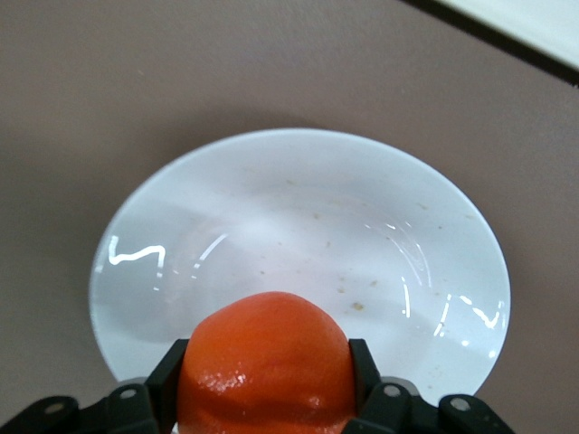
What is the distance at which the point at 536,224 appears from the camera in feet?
0.650

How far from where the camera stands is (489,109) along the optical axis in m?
0.174

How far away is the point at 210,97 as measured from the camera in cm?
17.5

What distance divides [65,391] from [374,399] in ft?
0.843

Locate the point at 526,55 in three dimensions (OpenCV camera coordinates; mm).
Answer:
(110, -78, 163)

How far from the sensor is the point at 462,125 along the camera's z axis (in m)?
0.178

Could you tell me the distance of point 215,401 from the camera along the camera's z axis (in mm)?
115

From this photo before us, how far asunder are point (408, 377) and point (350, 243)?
10.0 cm

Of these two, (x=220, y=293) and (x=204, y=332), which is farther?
(x=220, y=293)

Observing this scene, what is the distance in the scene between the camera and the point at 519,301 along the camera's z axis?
21.9 centimetres

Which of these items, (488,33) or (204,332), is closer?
(204,332)

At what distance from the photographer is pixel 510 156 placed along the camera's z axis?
0.183 meters

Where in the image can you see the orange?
(265, 363)

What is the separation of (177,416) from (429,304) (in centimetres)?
15.0

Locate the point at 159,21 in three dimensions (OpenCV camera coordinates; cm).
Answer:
(-6.2, -9.3, 16.1)

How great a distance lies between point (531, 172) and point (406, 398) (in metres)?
0.146

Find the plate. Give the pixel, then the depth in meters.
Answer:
(298,227), 0.198 meters

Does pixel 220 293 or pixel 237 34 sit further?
pixel 220 293

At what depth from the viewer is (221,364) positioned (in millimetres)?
119
